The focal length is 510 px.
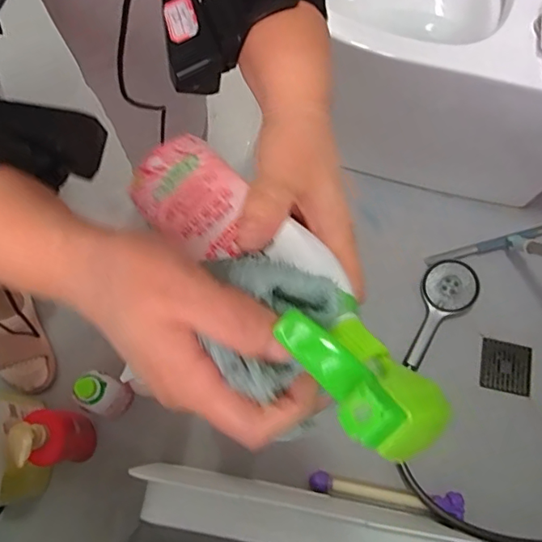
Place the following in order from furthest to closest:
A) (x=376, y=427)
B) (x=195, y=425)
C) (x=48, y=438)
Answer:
1. (x=195, y=425)
2. (x=48, y=438)
3. (x=376, y=427)

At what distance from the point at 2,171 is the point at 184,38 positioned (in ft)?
0.439

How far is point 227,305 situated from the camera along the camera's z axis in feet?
0.647

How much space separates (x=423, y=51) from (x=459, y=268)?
43.3 cm

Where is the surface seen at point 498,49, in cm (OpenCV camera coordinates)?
(34.2, -33.3, 76.7)

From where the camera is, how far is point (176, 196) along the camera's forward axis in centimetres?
28.7

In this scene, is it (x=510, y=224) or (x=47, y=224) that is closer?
(x=47, y=224)

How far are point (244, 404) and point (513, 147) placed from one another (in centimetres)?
91.4

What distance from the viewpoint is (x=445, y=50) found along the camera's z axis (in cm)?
76.8

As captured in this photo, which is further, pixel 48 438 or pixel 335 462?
pixel 335 462

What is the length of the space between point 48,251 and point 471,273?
925 millimetres

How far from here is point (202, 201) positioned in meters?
0.276

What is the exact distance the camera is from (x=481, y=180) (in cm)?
111.3

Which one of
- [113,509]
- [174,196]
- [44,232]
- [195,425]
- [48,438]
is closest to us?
[44,232]

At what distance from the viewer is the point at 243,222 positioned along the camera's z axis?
9.33 inches

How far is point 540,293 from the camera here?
3.439 feet

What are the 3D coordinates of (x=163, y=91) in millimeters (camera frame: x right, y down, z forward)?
(-126, -210, 592)

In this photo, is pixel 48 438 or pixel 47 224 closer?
pixel 47 224

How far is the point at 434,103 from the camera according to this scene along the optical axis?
2.733 feet

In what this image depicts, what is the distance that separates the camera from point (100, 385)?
31.30 inches

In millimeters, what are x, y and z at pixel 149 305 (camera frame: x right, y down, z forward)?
(-48, 13, 198)

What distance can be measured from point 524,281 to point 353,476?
1.757ft

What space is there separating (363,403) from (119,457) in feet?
2.784
